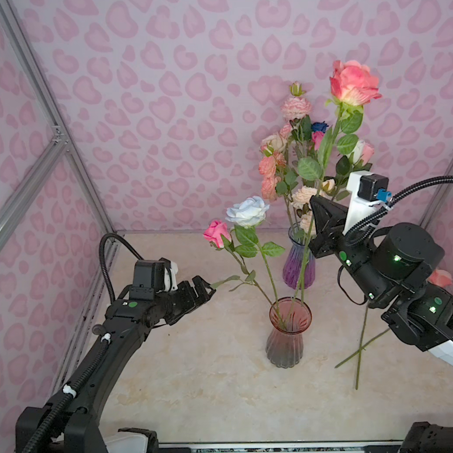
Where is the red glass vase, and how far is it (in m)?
(289, 317), 0.815 m
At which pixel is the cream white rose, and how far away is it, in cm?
(278, 144), 85.5 cm
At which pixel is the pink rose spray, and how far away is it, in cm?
(275, 178), 83.9 cm
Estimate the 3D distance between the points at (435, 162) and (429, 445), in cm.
83.6
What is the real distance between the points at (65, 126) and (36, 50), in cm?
18.5
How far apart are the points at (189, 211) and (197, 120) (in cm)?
34.9
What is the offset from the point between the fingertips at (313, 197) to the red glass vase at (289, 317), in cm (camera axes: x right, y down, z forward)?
-1.1, 25.3, 25.0
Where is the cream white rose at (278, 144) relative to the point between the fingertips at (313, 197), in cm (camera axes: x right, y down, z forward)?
-3.5, -19.4, 29.0
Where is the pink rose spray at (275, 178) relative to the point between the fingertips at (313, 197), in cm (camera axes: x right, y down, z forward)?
-4.5, -10.2, 27.4
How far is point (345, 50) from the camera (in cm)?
82.1
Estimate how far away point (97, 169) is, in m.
1.06
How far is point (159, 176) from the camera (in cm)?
109.0
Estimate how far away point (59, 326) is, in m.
0.97
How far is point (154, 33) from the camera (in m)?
0.79
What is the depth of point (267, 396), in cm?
85.1
